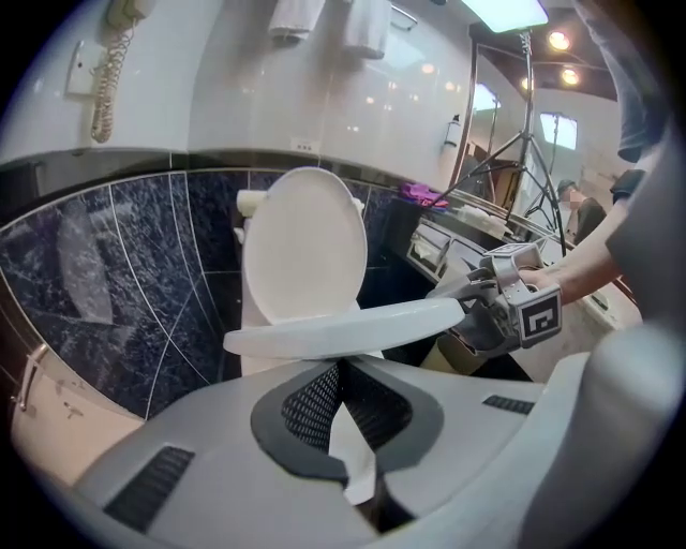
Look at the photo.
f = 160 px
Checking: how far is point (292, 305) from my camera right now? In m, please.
0.48 m
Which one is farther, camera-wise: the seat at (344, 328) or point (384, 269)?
point (384, 269)
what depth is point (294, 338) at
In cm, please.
9 cm
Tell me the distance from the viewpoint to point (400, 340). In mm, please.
87 mm
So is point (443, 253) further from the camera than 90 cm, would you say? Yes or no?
no
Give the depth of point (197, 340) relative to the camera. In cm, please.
47 cm
